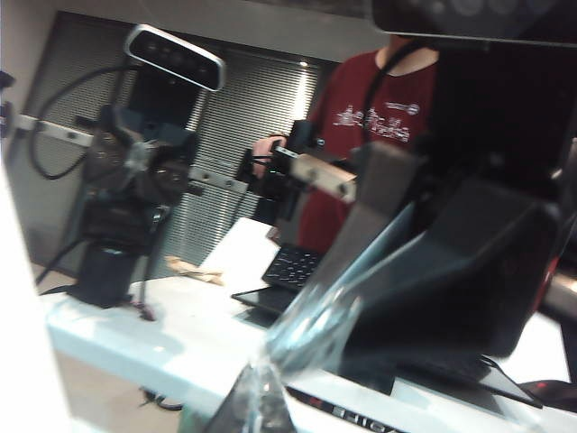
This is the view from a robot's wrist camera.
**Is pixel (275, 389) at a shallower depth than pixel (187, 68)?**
Yes.

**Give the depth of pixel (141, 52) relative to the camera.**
Approx. 12.8 inches.

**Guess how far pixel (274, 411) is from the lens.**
Approx. 3.2 inches.

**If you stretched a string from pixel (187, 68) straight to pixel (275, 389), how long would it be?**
Approx. 11.8 inches.

